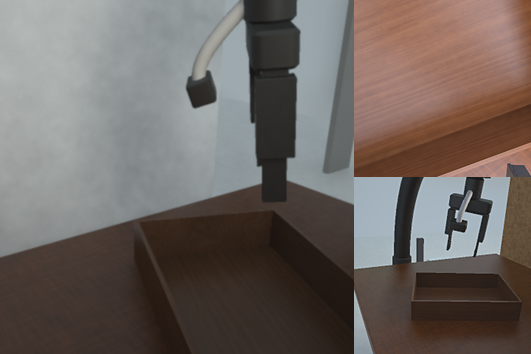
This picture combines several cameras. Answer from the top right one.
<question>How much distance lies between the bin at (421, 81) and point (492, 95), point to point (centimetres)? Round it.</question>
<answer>7 cm</answer>
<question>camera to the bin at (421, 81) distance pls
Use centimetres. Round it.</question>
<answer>25 cm</answer>
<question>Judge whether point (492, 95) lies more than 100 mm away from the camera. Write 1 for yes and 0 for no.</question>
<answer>1</answer>
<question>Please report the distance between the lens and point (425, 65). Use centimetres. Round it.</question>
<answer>25 cm</answer>
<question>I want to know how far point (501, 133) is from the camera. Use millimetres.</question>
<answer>251 mm</answer>
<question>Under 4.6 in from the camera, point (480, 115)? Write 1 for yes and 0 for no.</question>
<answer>0</answer>
